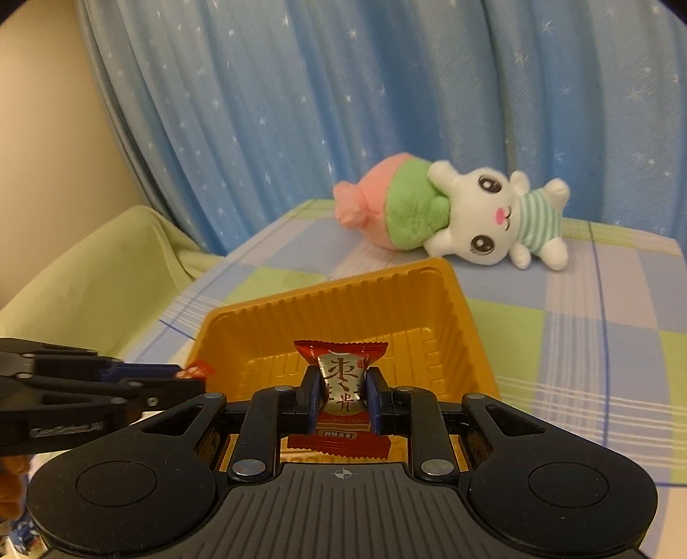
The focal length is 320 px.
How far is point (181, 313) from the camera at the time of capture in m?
0.506

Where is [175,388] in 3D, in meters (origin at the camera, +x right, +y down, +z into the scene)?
(-0.095, 0.051, 0.159)

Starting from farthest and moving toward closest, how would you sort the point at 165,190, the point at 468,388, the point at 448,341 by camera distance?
the point at 165,190 → the point at 448,341 → the point at 468,388

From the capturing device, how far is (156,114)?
3.151 feet

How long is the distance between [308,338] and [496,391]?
0.214 metres

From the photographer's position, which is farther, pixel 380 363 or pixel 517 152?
pixel 517 152

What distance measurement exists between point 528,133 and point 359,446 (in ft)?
1.784

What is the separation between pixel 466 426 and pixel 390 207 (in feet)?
1.132

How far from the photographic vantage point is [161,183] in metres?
1.158

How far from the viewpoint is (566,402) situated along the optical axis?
0.216 m

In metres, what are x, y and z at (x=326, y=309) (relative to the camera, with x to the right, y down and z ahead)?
(-0.017, 0.012, 0.330)

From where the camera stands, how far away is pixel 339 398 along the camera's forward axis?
0.407 feet

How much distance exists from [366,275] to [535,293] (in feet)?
0.659

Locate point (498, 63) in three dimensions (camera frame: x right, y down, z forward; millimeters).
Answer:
(251, -378, 370)

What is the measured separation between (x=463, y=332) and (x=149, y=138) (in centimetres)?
133.5

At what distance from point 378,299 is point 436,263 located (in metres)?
0.068

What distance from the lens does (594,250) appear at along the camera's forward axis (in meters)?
0.345

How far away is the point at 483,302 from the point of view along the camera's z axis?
34.0 cm

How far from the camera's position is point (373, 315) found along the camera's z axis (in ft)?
1.074

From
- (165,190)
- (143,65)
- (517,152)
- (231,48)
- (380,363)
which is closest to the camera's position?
(380,363)

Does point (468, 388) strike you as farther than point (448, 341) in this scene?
No

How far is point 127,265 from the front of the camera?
3.597ft

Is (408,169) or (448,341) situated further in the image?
(408,169)
